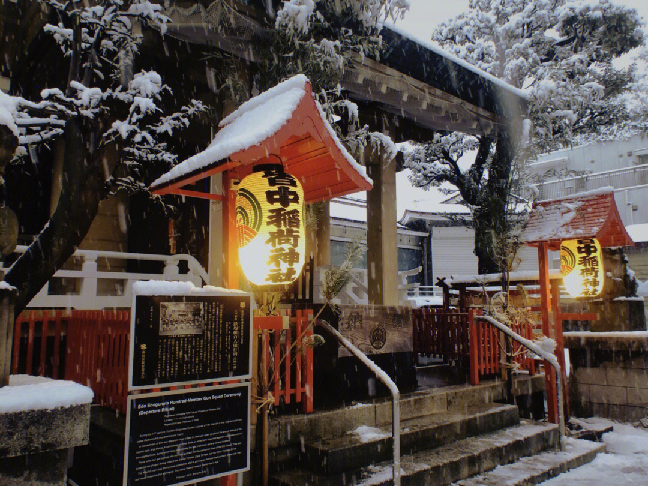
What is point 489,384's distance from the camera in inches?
315

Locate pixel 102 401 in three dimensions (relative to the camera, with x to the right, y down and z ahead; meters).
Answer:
(-2.63, 1.89, 5.36)

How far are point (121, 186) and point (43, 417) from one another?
226 inches

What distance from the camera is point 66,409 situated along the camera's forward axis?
2732 millimetres

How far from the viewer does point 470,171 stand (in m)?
17.2

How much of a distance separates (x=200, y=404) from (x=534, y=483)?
15.3 feet

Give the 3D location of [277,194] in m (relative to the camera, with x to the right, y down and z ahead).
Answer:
(-0.49, -0.51, 4.72)

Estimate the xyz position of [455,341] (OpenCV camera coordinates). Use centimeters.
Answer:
(280, 210, 965)

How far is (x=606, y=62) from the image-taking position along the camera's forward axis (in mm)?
16453

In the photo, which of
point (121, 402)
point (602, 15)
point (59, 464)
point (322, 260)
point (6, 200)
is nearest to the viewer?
point (59, 464)

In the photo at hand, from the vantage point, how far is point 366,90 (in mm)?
8898

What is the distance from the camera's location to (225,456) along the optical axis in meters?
3.80

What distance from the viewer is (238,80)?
22.8 ft

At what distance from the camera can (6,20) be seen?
7.99 meters

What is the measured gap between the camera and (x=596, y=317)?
357 inches

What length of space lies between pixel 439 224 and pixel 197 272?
2205 cm

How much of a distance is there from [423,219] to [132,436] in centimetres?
2579

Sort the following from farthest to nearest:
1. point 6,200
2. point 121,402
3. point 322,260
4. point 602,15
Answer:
point 602,15 > point 322,260 > point 6,200 > point 121,402

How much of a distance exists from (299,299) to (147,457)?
24.1 ft

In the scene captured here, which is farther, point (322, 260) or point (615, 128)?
point (615, 128)

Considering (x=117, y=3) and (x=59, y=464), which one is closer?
(x=59, y=464)

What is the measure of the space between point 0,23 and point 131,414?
807 centimetres

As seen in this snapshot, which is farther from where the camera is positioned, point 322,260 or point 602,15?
point 602,15
